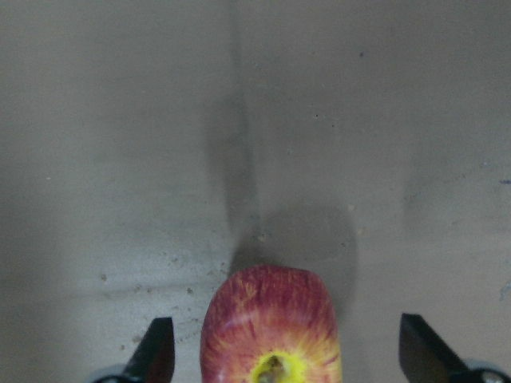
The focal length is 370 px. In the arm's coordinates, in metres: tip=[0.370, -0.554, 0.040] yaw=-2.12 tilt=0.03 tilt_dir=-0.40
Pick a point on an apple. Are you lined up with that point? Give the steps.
Apple: pixel (270, 326)
Where the gripper would land: (284, 325)
Error right in the image ≈ -0.007 m
Error up in the image ≈ 0.009 m
Image right, in the arm's axes = (cos(yaw), sin(yaw)) = (cos(-2.12), sin(-2.12)) = (-0.522, -0.853)
Image up, in the arm's axes = (-sin(yaw), cos(yaw)) = (0.853, -0.522)
Move = error right × image right + error up × image up = -0.007 × (-0.522, -0.853) + 0.009 × (0.853, -0.522) = (0.011, 0.001) m
Target = tip + move = (0.370, -0.554) + (0.011, 0.001) = (0.381, -0.553) m
Distance to move = √(0.011² + 0.001²) = 0.011 m
Lined up (within 0.02 m)? 0.011 < 0.02, so yes
